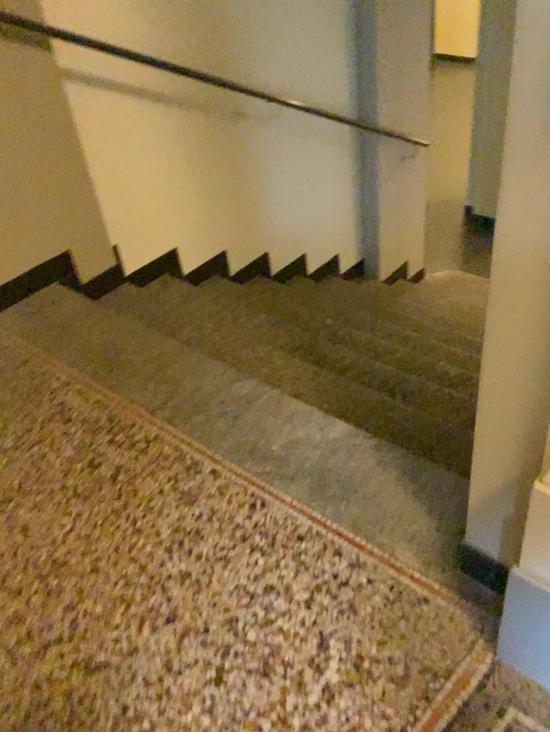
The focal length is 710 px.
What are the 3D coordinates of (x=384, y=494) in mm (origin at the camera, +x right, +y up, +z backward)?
(271, -317, -1736)

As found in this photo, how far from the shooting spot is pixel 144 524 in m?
1.75

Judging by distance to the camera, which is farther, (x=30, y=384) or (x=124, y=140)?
(x=124, y=140)

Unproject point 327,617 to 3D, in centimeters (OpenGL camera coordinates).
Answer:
(11, -53, -149)

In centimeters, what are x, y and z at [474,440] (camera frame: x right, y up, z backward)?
(36, -14, -127)

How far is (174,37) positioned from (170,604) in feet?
7.73

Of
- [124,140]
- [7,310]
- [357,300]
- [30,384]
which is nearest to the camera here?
[30,384]

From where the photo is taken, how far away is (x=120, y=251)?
3140 millimetres

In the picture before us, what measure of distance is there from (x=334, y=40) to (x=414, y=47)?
51 cm

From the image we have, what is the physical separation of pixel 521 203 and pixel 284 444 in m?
1.09

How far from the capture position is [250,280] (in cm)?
378

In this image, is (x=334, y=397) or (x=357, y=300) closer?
(x=334, y=397)

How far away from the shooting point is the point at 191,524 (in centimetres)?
173

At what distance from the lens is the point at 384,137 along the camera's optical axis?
415 cm

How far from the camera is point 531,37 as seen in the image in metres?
0.85

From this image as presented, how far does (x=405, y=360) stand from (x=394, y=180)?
6.31 ft

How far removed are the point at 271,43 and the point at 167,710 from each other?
3.02 meters

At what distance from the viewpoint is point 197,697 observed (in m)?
1.39

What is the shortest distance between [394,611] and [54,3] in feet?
7.54

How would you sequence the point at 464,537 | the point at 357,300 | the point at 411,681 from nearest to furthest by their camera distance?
the point at 411,681, the point at 464,537, the point at 357,300

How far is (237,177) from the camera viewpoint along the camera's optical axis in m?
3.56

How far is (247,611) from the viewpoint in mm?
1526

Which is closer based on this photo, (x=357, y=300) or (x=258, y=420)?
(x=258, y=420)
